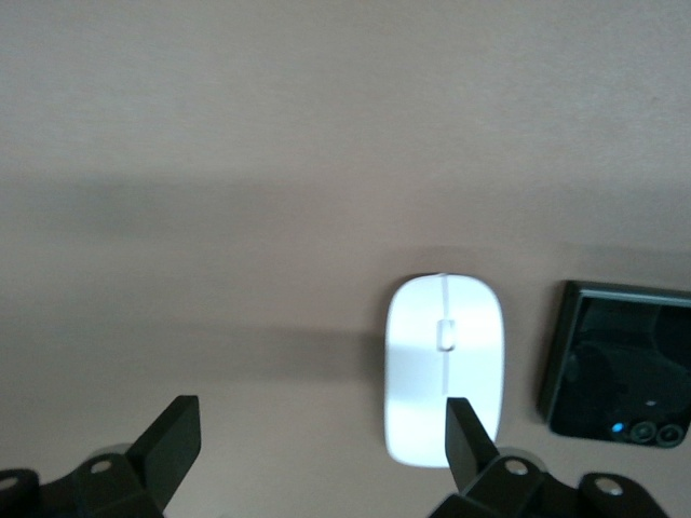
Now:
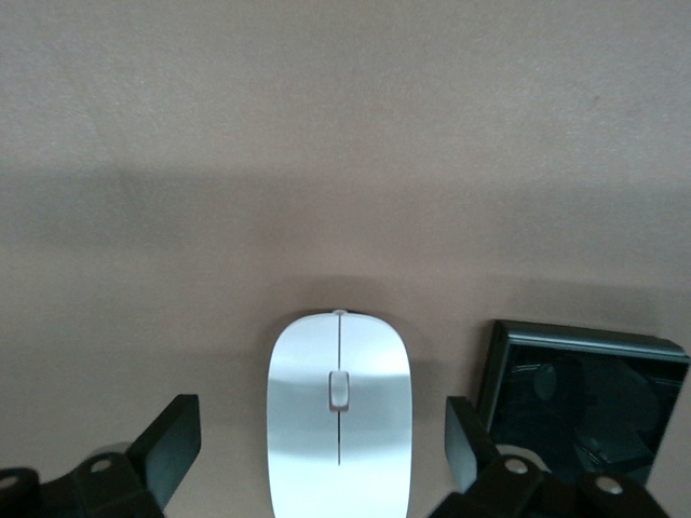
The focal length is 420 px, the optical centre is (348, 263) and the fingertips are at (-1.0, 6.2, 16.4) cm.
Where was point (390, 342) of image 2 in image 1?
[485, 298]
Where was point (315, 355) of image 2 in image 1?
[426, 308]
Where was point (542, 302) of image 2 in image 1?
[605, 265]
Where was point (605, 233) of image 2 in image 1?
[659, 208]
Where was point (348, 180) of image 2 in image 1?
[449, 169]
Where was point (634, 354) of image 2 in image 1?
[683, 305]
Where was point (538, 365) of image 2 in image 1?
[604, 314]
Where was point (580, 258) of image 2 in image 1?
[638, 229]
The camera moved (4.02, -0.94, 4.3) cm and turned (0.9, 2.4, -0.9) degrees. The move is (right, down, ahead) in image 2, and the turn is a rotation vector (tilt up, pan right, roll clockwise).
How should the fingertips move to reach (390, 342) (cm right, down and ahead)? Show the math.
Same point in image 1: (485, 298)
Lens distortion: small
Corrected for the turn = (485, 298) rotated by (-0.9, -2.4, 0.9) degrees = (465, 306)
Disparity in x = 465 - 390 = 75 px
Pixels from centre = 465 - 348 = 117 px
Depth = (focal length × move right - pixels from centre × move ahead) / disparity = (420 × 4.02 - 117 × 4.3) / 75 = (1688.4 - 503.1) / 75 = 1185.3 / 75 = 15.8 cm
Right of the camera = (x - centre x) × depth / focal length = (390 - 348) × 15.8 / 420 = 1.6 cm
Down from the camera = (y - centre y) × depth / focal length = (342 - 263) × 15.8 / 420 = 3.0 cm
Offset = (right, down, depth) - fingertips = (1.6, 3.0, 15.8) - (-1.0, 6.2, 16.4) = (2.6, -3.2, -0.6) cm
Between the fingers? no
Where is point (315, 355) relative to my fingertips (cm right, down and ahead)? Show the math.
Same point in image 1: (426, 308)
Lens distortion: small
Corrected for the turn = (426, 308) rotated by (-0.9, -2.4, 0.9) degrees = (407, 315)
Disparity in x = 407 - 315 = 92 px
Pixels from centre = 407 - 348 = 59 px
Depth = (focal length × move right - pixels from centre × move ahead) / disparity = (420 × 4.02 - 59 × 4.3) / 92 = (1688.4 - 253.7) / 92 = 1434.7 / 92 = 15.6 cm
Right of the camera = (x - centre x) × depth / focal length = (315 - 348) × 15.6 / 420 = -1.2 cm
Down from the camera = (y - centre y) × depth / focal length = (355 - 263) × 15.6 / 420 = 3.4 cm
Offset = (right, down, depth) - fingertips = (-1.2, 3.4, 15.6) - (-1.0, 6.2, 16.4) = (-0.2, -2.8, -0.8) cm
Between the fingers? no
